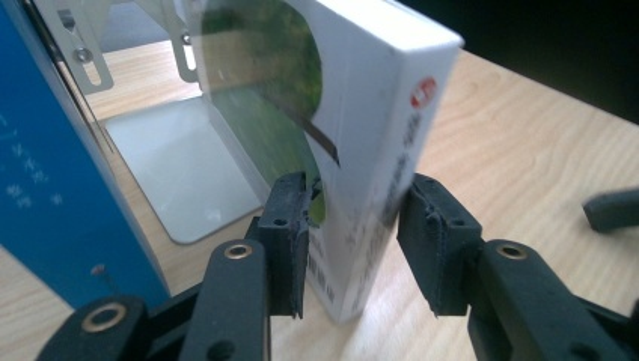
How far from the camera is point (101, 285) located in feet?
0.376

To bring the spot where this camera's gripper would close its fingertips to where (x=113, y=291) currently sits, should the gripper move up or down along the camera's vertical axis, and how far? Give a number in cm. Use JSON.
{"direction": "down", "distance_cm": 3.3}

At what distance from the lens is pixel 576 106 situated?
310 millimetres

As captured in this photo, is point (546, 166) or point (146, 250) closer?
point (146, 250)

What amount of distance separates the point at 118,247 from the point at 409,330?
0.126m

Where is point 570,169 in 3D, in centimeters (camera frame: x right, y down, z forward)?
(18.8, -0.9, 24.3)

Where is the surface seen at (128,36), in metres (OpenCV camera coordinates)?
(-0.203, -0.153, 0.345)

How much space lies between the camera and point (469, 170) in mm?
232

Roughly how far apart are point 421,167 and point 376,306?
0.110 meters

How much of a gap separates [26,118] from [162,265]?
0.109 metres

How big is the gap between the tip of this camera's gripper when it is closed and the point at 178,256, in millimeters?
104

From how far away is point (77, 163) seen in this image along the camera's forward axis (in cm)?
8.5

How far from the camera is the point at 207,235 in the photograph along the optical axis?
0.579ft

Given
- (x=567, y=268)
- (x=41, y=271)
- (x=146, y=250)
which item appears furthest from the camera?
(x=567, y=268)

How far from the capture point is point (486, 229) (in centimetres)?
19.6

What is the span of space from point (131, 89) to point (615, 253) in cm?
36.1

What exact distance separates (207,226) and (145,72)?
0.189 metres

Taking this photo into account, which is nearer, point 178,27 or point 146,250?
point 146,250

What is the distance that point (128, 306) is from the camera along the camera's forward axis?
56 mm

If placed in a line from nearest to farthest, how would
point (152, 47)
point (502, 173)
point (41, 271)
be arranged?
point (41, 271) → point (502, 173) → point (152, 47)

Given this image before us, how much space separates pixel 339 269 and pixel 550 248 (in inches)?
5.98

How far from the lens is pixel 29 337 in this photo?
137 mm

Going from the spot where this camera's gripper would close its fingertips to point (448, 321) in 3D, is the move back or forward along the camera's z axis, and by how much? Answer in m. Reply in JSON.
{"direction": "forward", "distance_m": 0.042}

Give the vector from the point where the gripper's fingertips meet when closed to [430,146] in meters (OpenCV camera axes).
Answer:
(0.074, -0.033, 0.134)

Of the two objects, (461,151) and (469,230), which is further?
(461,151)

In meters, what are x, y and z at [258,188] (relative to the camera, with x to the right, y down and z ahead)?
(-0.035, 0.005, 0.188)

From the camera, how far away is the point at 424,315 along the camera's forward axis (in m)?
0.156
